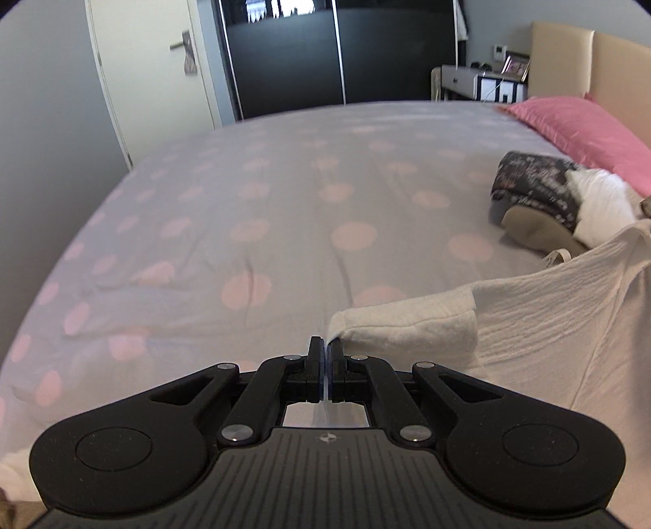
### Out of point (282, 84) and point (410, 171), which one is the farther away?
Point (282, 84).

### Verify: point (334, 297) has smaller depth from the camera than point (82, 264). Write 1 for yes and 0 for no.
1

### What's the distance between point (415, 189) and point (126, 91)?
About 2.307 metres.

### Between point (126, 91) and point (415, 189), which is at greater depth?
Point (126, 91).

### Calculate the distance from point (411, 63) to point (282, 84).
About 0.973 metres.

### Say the depth of point (411, 63).
About 1.808 metres.

